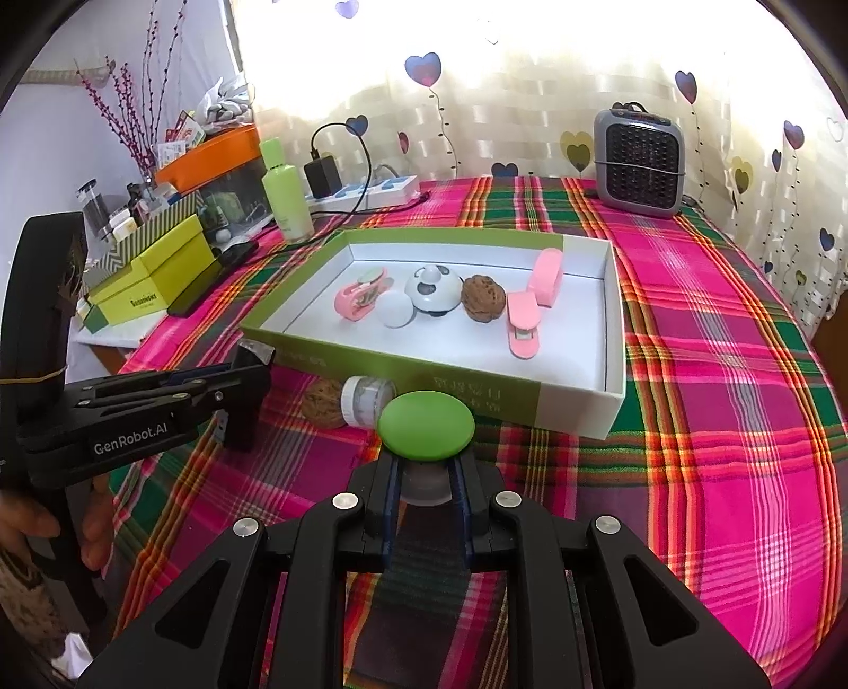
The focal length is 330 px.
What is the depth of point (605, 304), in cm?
20.2
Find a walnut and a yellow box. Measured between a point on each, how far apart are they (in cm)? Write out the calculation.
Walnut: pixel (484, 297), depth ≈ 20.0 cm
Yellow box: pixel (157, 276), depth ≈ 36.2 cm
Gap in the image plane ≈ 44.4 cm
Depth gap = 36.2 - 20.0 = 16.2 cm
Total distance = √(gap in the image plane² + depth gap²) = √(44.4² + 16.2²) = 47.3 cm
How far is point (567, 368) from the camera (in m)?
0.17
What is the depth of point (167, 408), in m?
0.09
